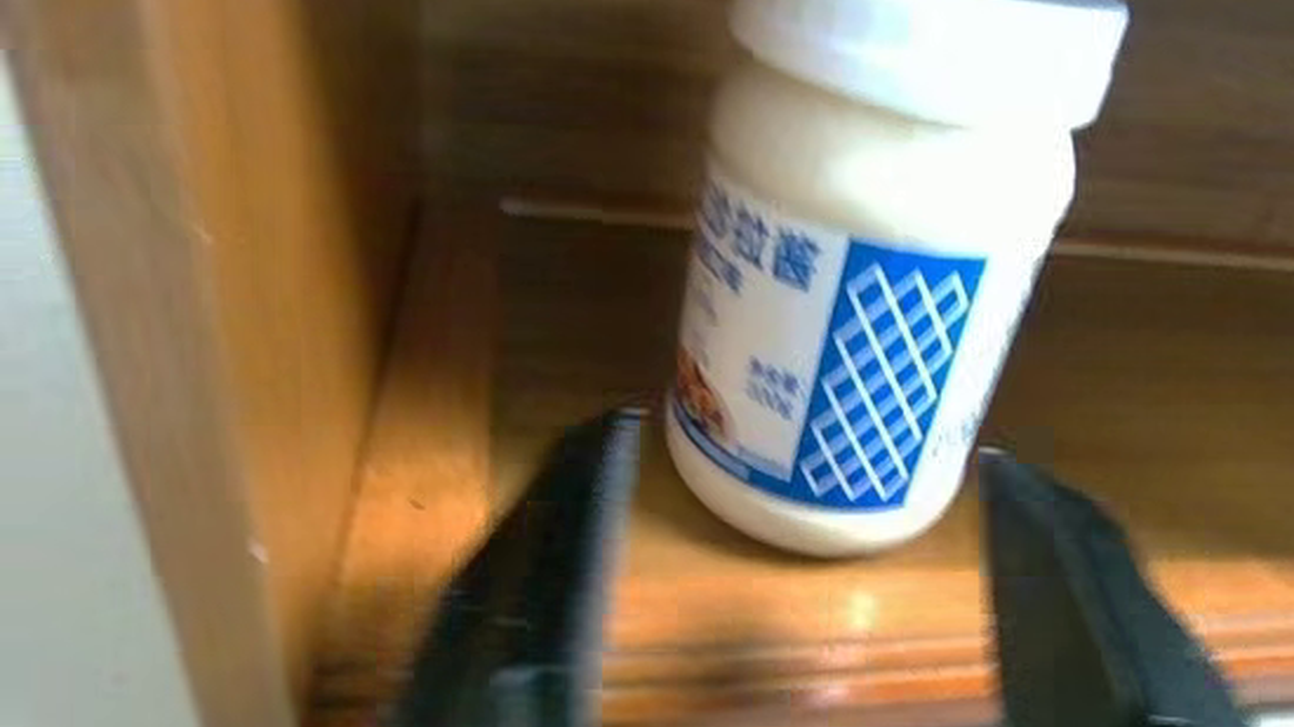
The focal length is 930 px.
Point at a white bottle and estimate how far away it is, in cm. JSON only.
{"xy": [918, 81], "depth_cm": 11.3}
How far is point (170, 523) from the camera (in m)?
0.085
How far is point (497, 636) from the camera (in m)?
0.077
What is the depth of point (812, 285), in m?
0.130
